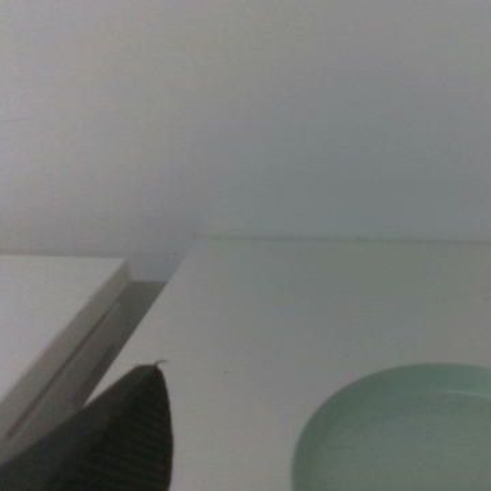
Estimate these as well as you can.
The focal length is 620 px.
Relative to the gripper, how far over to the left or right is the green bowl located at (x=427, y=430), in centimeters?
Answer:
Right 5.2 centimeters.
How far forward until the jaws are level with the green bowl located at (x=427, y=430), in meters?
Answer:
0.218 meters.
